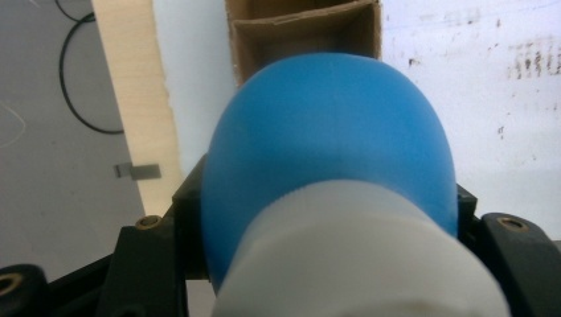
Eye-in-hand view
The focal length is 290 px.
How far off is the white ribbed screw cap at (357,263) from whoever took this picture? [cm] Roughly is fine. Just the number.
5

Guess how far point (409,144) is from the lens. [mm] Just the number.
82

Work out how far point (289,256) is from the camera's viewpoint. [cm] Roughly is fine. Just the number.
6

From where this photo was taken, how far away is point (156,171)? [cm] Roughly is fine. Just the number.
42

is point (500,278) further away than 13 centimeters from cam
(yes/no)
no

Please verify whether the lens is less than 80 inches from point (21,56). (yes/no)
yes

